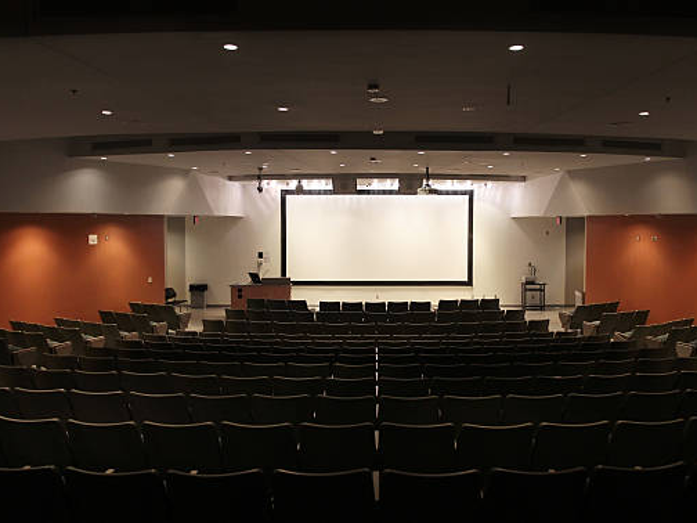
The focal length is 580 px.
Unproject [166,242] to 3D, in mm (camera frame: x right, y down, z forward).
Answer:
(-5757, -593, 18628)

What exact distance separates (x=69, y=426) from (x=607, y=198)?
1354 cm

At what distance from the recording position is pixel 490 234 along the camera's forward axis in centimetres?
2009

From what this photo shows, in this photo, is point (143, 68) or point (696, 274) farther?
point (696, 274)

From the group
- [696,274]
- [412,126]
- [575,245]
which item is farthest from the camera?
[575,245]

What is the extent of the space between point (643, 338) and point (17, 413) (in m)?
9.78

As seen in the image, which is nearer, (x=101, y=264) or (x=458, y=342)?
(x=458, y=342)

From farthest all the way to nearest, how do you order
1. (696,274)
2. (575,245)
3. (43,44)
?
(575,245), (696,274), (43,44)

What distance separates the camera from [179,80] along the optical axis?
6.30 meters

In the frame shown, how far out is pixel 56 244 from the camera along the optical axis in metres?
14.2

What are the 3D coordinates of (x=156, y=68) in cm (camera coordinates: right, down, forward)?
(-189, -191, 582)

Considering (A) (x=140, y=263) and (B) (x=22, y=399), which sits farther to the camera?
(A) (x=140, y=263)

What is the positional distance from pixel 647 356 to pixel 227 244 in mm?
15173

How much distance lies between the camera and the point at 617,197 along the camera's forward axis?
1405cm

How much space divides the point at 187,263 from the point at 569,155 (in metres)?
13.2

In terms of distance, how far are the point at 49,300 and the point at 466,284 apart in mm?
13014

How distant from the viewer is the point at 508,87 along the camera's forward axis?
252 inches

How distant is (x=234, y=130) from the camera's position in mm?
9838

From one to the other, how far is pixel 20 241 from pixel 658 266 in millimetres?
15550

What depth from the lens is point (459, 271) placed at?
20.5 metres

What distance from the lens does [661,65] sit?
540 centimetres

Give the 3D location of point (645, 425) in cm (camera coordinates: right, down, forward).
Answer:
(216, 119, 410)

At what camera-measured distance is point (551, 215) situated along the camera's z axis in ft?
53.5
